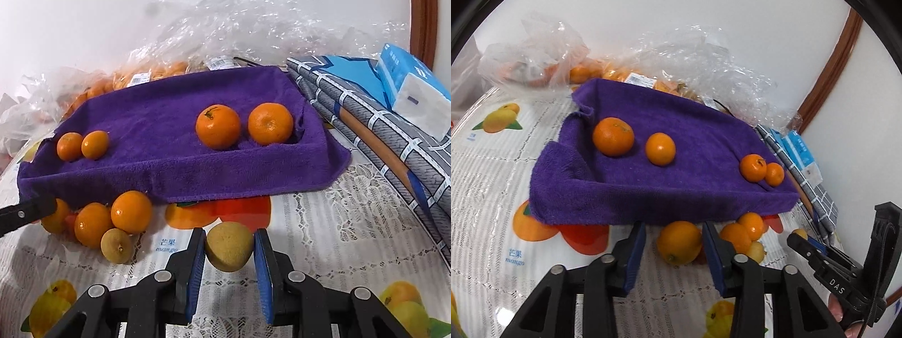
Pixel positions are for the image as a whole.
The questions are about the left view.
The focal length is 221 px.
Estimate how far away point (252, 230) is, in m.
0.152
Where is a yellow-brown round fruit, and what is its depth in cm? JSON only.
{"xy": [228, 245], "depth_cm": 10.3}
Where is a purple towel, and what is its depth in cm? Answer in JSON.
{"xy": [168, 122], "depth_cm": 26.6}
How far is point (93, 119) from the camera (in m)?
0.307
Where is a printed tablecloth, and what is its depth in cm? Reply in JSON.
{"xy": [333, 221], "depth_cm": 14.5}
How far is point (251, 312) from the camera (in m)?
0.111
